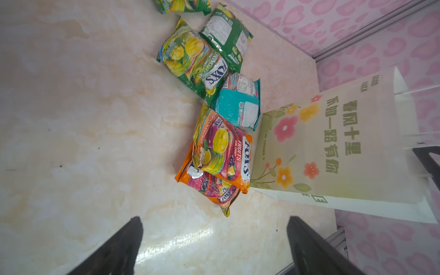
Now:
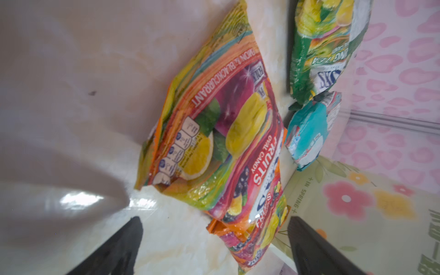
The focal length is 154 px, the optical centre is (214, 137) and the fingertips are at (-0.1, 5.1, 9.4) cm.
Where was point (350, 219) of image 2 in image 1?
[289, 139]
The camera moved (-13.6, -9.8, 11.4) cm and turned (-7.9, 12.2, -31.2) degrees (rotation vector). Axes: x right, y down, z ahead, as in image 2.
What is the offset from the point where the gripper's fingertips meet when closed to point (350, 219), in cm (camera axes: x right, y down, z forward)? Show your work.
Match in image 1: (289, 139)
Lens distortion: small
With the camera's turn undone = (289, 139) rotated by (7.9, -12.2, 31.2) degrees = (247, 147)
Disparity in x = 247 − 350 = -103 px
Pixels from centre = 247 − 214 = 33 px
Depth = (focal length × move right − pixels from centre × move ahead) / disparity = (154 × (-13.6) − 33 × 11.4) / (-103) = (-2094.4 − 376.2) / (-103) = -2470.6 / (-103) = 24.0 cm
Right of the camera ≈ 21.4 cm
Down from the camera ≈ 12.0 cm
Offset = (right, down, depth) − fingertips = (21.4, 12.0, 24.0) − (-0.1, 5.1, 9.4) = (21.5, 6.9, 14.6) cm
Between the fingers? no
